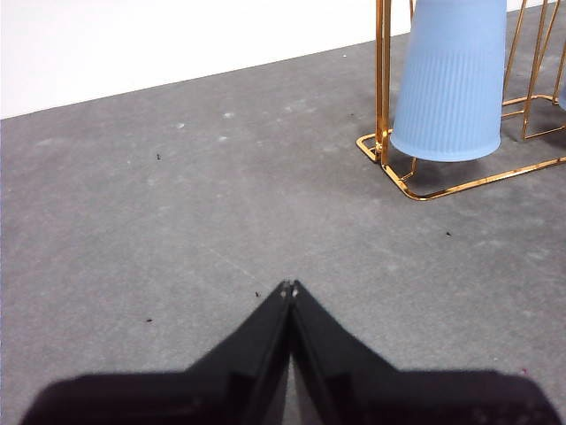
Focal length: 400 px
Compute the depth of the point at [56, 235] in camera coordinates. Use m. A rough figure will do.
0.36 meters
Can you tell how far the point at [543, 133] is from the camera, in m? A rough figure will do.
0.39 meters
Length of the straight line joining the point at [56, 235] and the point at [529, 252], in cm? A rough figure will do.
38 centimeters
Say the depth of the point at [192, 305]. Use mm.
273 millimeters
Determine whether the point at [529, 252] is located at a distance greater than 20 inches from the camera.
no
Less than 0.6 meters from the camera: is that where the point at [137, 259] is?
yes
